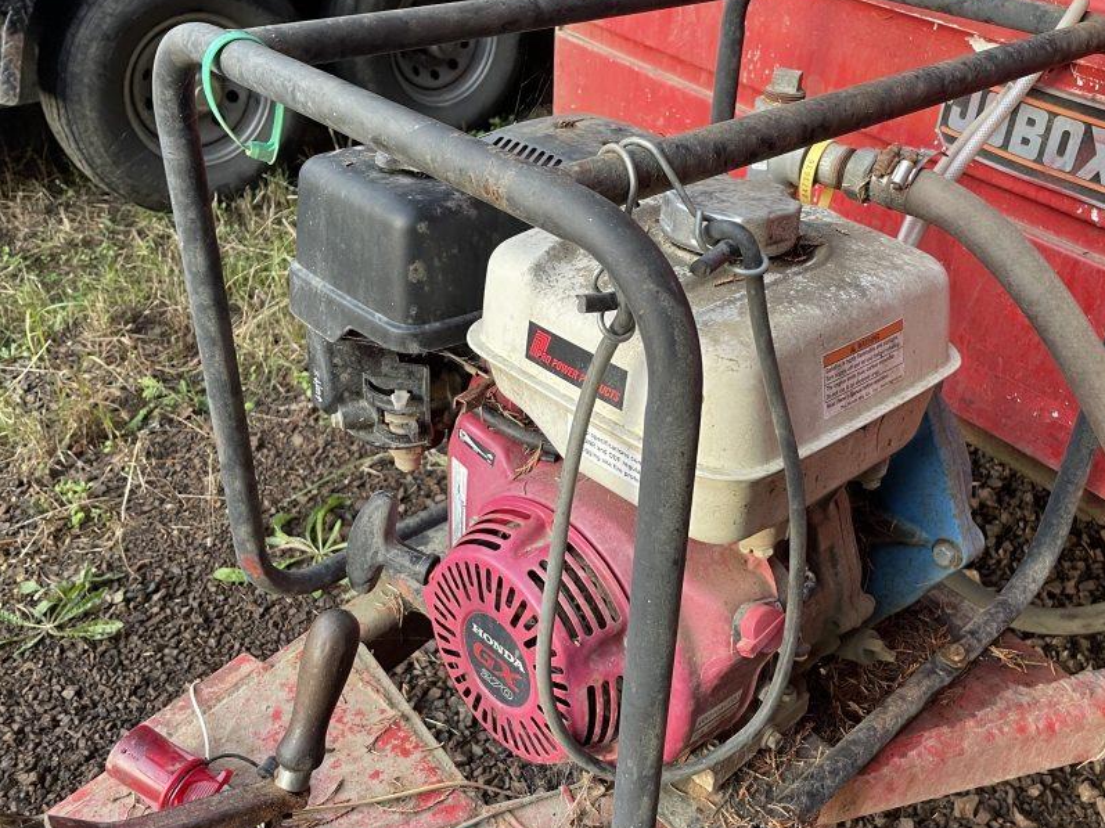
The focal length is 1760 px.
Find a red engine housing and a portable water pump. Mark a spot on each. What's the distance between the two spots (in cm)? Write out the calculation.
Red engine housing: pixel (586, 607), depth ≈ 100.5 cm
Portable water pump: pixel (532, 406), depth ≈ 100.1 cm
Difference across the image ≈ 11.9 cm
Depth difference = 100.5 - 100.1 = 0.4 cm
Straight-line distance = √(difference across the image² + depth difference²) = √(11.9² + 0.4²) = 11.9 cm
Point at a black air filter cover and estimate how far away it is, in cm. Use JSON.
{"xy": [413, 240], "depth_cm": 106.5}
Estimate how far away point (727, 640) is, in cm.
101.0
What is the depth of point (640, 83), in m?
1.436
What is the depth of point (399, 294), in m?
1.078
